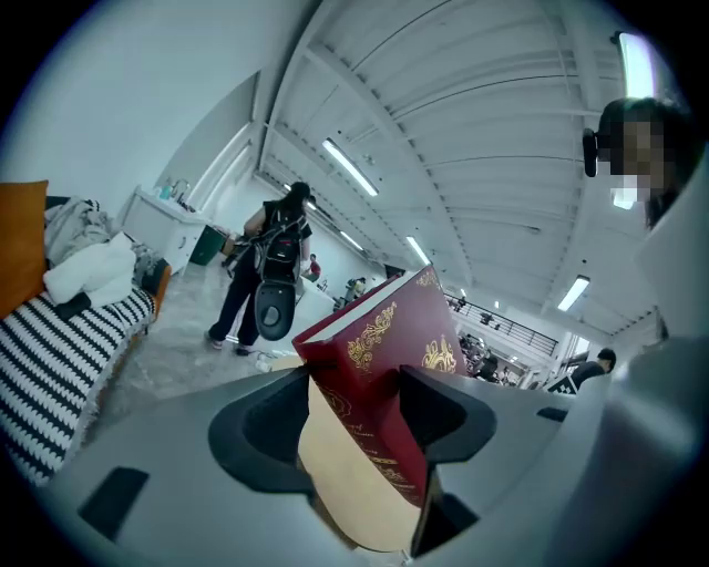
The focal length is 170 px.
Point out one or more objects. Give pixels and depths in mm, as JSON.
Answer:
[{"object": "book", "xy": [377, 410], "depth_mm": 83}]

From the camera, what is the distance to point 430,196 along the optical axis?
2.23m

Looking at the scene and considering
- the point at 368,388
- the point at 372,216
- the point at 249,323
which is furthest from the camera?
the point at 372,216

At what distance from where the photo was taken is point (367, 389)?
8.1 centimetres

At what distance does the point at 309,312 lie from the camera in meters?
3.17

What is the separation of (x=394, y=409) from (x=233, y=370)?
144.9cm

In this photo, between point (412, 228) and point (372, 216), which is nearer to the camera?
point (412, 228)

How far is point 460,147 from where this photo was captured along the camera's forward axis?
1.34 metres

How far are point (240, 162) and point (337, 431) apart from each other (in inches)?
190.59

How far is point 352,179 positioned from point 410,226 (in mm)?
1664

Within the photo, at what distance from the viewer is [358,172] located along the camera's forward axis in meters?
2.30

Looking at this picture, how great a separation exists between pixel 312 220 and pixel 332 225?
66.4 centimetres

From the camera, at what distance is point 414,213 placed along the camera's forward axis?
3.09 meters

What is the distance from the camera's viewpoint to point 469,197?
1.91 m

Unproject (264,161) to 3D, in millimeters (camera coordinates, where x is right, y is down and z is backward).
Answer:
(-2521, -3544, -3690)

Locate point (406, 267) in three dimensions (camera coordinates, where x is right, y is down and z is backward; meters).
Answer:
(1.800, -0.693, -5.655)

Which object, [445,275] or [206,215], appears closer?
[206,215]

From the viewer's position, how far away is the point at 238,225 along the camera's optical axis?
164.94 inches
